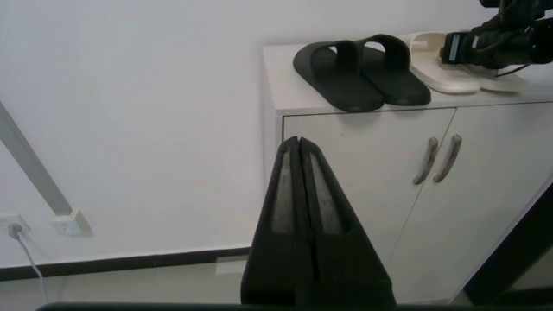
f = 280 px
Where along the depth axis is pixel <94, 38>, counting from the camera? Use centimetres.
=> ~55.8cm.
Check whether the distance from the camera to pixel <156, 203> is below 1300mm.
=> Yep.
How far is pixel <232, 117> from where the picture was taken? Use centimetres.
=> ~69.0cm.
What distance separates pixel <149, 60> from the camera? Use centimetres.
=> ~59.3cm.
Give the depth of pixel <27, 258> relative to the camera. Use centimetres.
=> ~90.9cm.
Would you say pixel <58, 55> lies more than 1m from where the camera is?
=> Nope.
